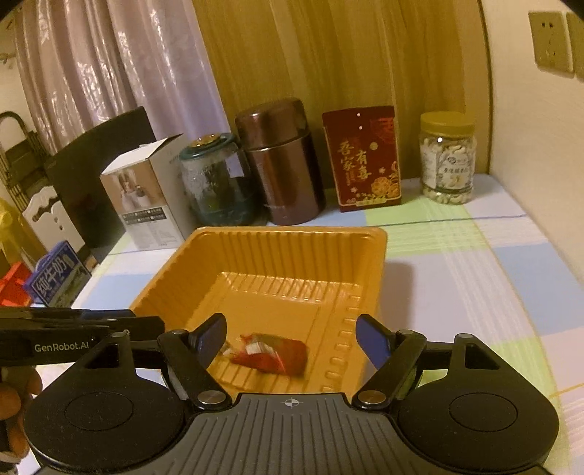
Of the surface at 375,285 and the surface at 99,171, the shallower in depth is the surface at 375,285.
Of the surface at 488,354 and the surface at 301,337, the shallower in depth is the surface at 488,354.
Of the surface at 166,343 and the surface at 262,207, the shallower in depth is the surface at 166,343.
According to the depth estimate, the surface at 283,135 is 37.7 cm from the camera.
